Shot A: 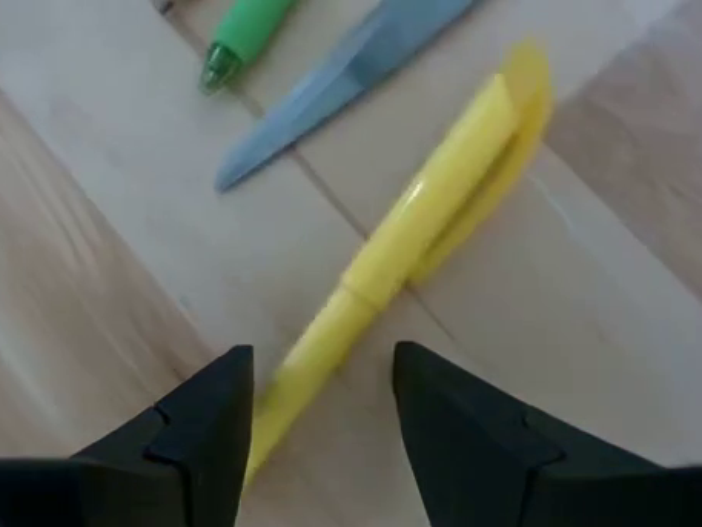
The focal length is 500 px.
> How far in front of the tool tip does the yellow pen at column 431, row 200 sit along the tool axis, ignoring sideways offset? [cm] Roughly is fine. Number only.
1
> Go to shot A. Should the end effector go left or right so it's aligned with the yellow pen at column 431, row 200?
right
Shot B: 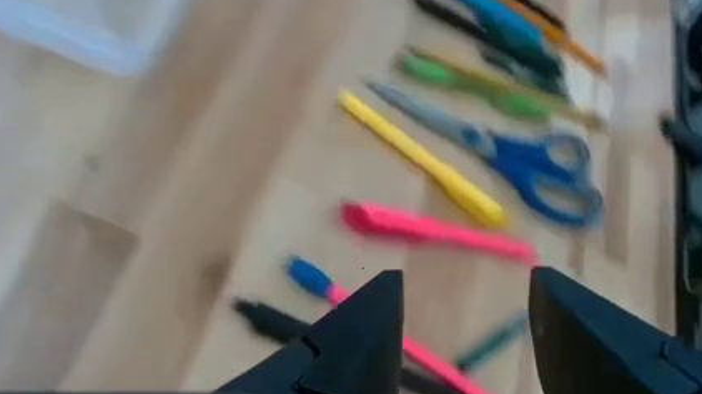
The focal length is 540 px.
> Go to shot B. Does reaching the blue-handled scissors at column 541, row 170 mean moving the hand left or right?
right
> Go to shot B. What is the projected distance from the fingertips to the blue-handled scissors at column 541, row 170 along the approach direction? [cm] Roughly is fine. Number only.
28
